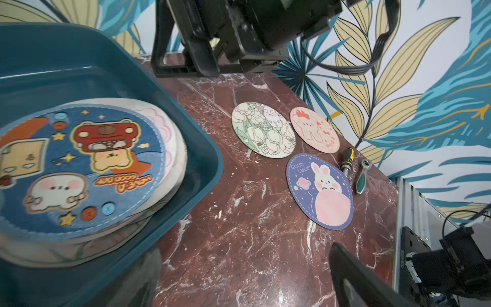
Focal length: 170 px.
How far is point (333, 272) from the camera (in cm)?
9.0
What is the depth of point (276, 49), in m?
0.14
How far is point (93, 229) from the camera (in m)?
0.19
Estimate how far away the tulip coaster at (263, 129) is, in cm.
42.3
